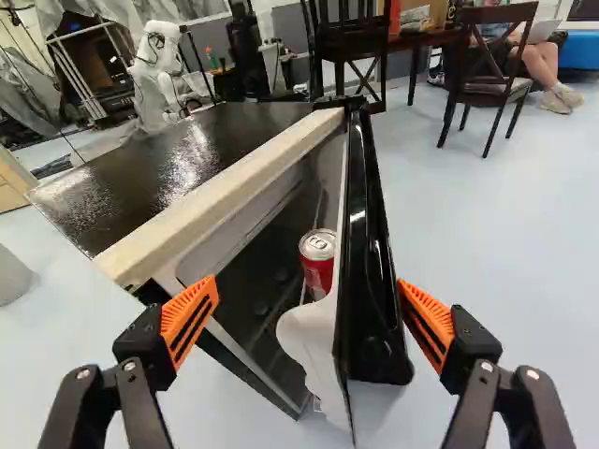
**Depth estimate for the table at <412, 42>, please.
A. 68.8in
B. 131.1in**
A

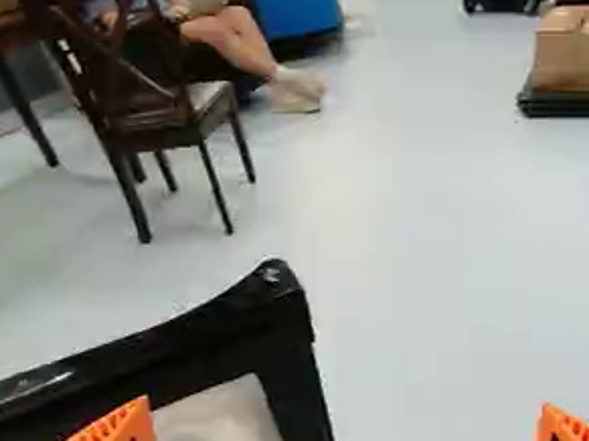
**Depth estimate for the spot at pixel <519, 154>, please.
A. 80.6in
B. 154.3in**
A

